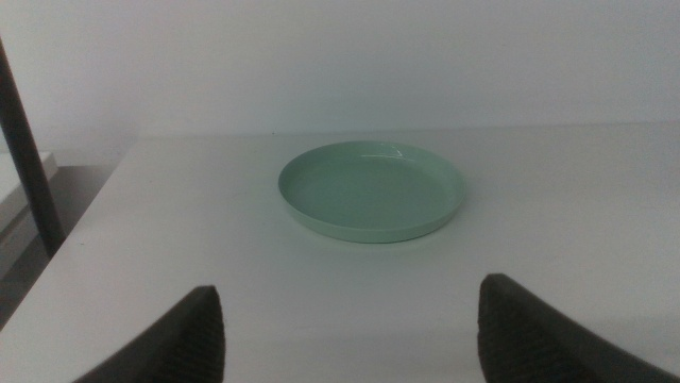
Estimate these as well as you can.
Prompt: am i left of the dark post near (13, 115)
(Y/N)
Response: N.

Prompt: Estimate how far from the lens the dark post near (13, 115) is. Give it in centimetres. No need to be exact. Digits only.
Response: 39

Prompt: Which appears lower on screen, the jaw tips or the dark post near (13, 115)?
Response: The jaw tips.

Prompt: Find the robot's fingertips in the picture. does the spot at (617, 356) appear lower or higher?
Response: Lower.

